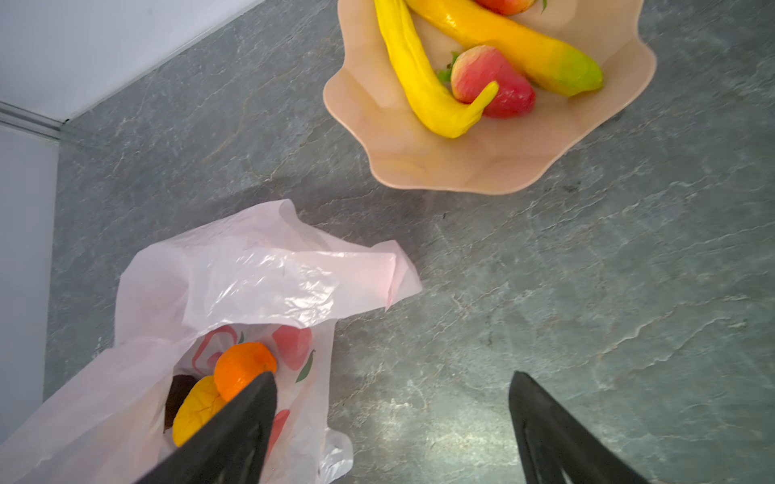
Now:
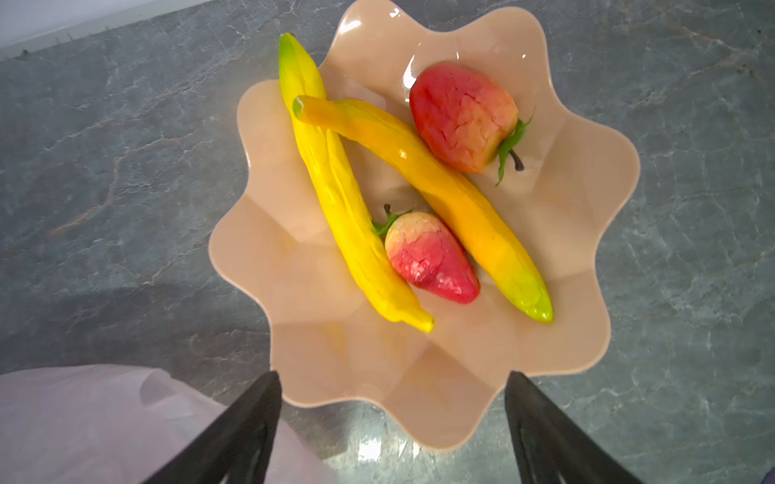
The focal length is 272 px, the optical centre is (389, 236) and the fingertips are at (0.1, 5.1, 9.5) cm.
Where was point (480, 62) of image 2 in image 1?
out of view
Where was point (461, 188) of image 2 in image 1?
[510, 24]
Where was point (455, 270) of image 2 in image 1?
[511, 80]
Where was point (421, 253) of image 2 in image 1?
[481, 67]
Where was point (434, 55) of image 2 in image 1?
out of view
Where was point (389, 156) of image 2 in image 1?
[448, 20]
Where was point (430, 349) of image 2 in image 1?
[496, 159]
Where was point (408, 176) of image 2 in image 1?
[464, 35]
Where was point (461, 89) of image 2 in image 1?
out of view
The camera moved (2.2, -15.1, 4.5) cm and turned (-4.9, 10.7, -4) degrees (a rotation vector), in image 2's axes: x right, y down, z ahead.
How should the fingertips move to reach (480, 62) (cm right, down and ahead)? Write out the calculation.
Same point in image 1: out of view, so can't triangulate
Estimated depth ≈ 18.2 cm
Right of the camera ≈ 6.1 cm
Down from the camera ≈ -10.8 cm
Offset = (right, down, depth) - fingertips = (6.1, -10.8, 18.2) - (0.1, 5.1, 9.5) = (6.0, -15.9, 8.7) cm
Between the fingers? no
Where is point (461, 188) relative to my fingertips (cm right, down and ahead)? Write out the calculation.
Same point in image 1: (510, 24)
Lens distortion: small, but non-square pixels can throw off triangulation
Estimated depth ≈ 18.8 cm
Right of the camera ≈ 5.0 cm
Down from the camera ≈ -3.0 cm
Offset = (right, down, depth) - fingertips = (5.0, -3.0, 18.8) - (0.1, 5.1, 9.5) = (4.9, -8.1, 9.3) cm
Between the fingers? no
